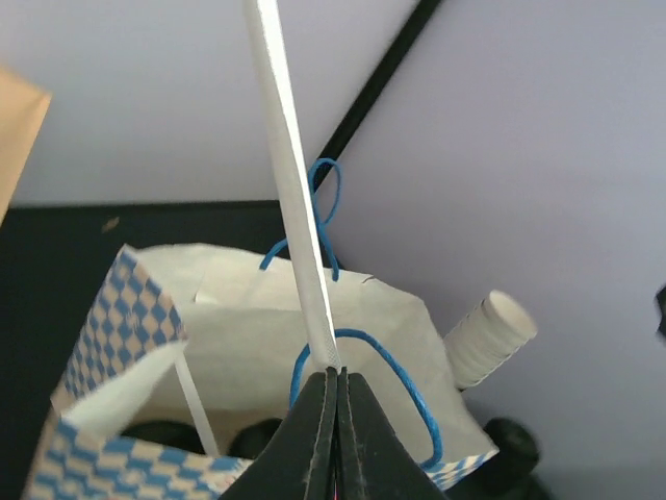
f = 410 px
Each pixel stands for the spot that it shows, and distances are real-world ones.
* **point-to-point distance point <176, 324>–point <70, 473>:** 86 mm
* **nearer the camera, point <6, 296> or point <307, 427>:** Point <307, 427>
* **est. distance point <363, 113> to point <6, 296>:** 677 mm
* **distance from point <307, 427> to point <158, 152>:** 668 mm
